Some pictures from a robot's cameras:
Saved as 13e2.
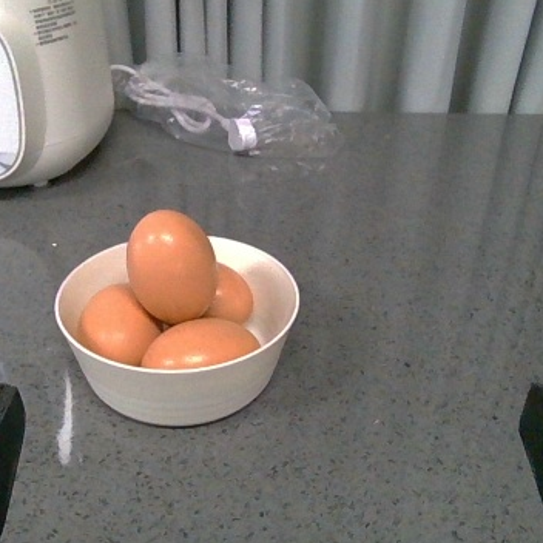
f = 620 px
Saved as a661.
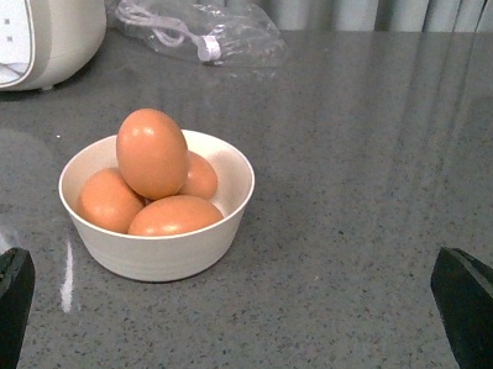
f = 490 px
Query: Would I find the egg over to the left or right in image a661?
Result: left
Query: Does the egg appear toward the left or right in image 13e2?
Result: left
